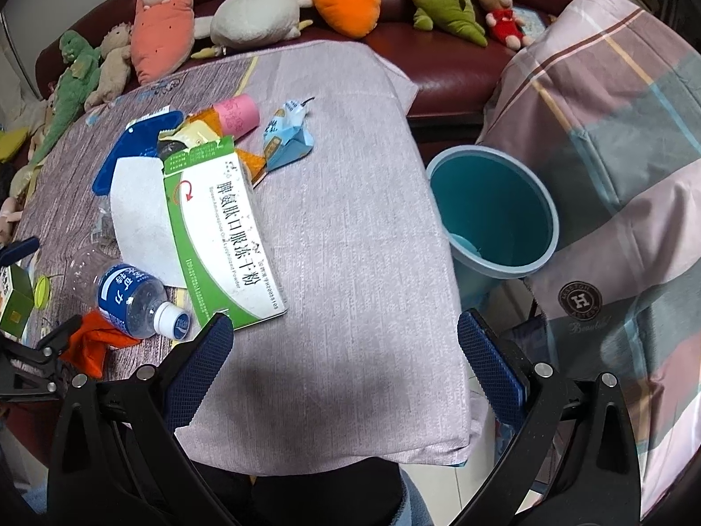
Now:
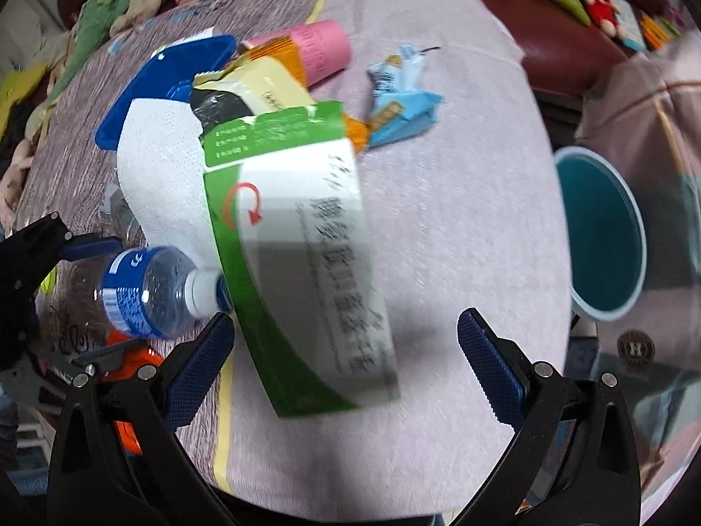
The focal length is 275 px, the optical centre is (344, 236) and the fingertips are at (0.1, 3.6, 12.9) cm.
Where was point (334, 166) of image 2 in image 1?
[228, 166]
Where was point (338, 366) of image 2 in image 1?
[235, 281]
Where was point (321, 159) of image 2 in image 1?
[222, 164]
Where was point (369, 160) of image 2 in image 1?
[268, 179]
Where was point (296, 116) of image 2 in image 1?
[210, 146]
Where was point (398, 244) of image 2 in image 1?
[286, 224]
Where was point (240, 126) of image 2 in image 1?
[182, 153]
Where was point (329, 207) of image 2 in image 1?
[226, 187]
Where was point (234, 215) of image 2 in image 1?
[179, 197]
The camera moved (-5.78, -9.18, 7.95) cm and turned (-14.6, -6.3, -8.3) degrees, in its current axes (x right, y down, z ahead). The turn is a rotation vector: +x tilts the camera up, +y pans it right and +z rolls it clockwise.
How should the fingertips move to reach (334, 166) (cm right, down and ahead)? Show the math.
Match in image 1: (228, 166)
Lens distortion: too large to triangulate
Depth by eye ~ 11.8 cm
Right of the camera = (x - centre x) * depth / focal length = (334 - 344) * 11.8 / 275 = -0.4 cm
Down from the camera = (y - centre y) * depth / focal length = (166 - 236) * 11.8 / 275 = -3.0 cm
From the fingertips = (right, down, depth) - fingertips = (-0.4, -3.0, 11.8) - (0.1, 3.6, 12.9) = (-0.5, -6.6, -1.1) cm
Between the fingers? no
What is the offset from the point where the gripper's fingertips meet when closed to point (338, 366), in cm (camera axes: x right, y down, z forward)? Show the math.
Match in image 1: (235, 281)
Lens distortion: small
Without the rotation = (235, 281) rotated by (14.6, 6.3, 8.3) degrees = (269, 197)
Shift in y = 197 - 366 = -169 px
Pixels from centre = 197 - 236 = -39 px
Depth = (focal length * move down - pixels from centre * move ahead) / shift = (275 * (-9.18) - (-39) * 7.95) / (-169) = (-2524.5 - (-310.05)) / (-169) = -2214.45 / (-169) = 13.1 cm
Right of the camera ~ -0.3 cm
Down from the camera ~ 6.7 cm
From the fingertips = (right, down, depth) - fingertips = (-0.3, 6.7, 13.1) - (0.1, 3.6, 12.9) = (-0.4, 3.1, 0.2) cm
Between the fingers? no
